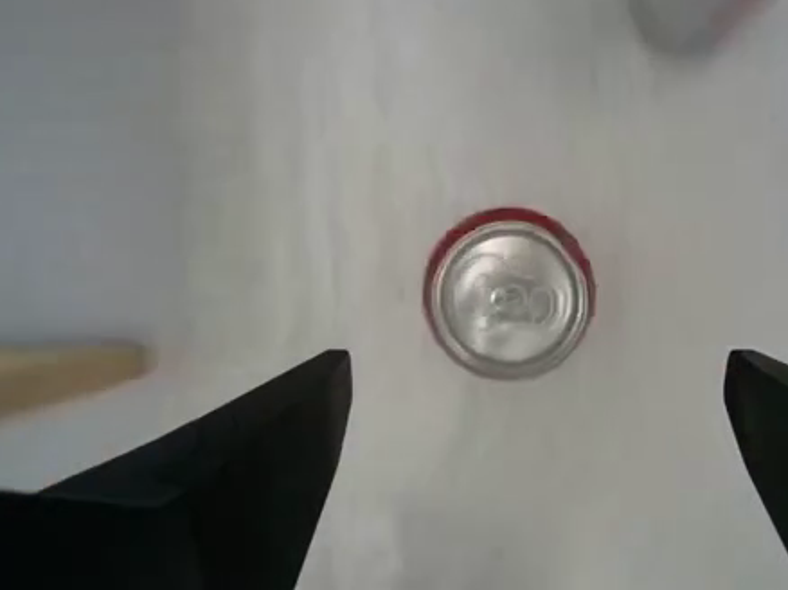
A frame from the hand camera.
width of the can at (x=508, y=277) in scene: 10cm
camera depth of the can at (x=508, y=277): 33cm
